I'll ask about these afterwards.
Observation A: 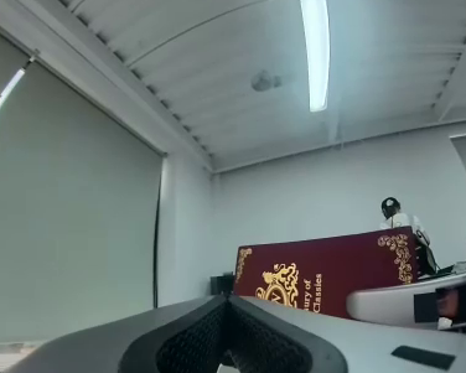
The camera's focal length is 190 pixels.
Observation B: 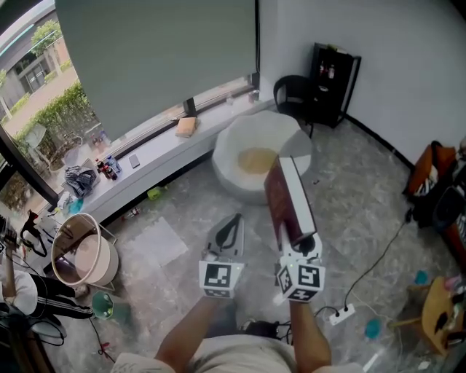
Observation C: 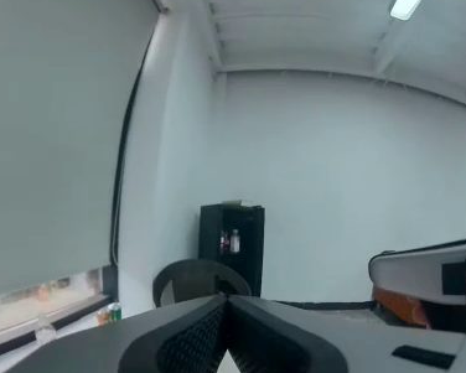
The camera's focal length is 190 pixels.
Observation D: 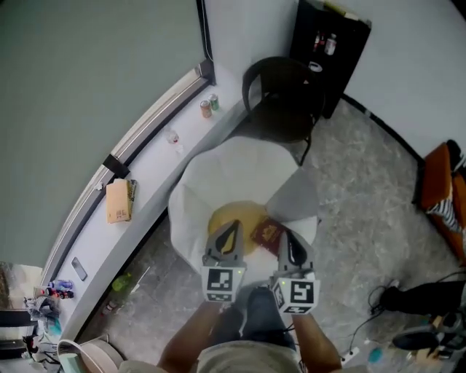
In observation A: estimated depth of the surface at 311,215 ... 8 ft
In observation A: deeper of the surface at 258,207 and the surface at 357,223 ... the surface at 258,207
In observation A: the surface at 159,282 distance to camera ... 6 ft
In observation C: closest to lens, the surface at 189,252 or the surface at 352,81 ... the surface at 189,252
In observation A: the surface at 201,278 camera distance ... 7 ft
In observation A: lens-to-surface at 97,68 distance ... 4 ft
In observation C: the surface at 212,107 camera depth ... 7 ft
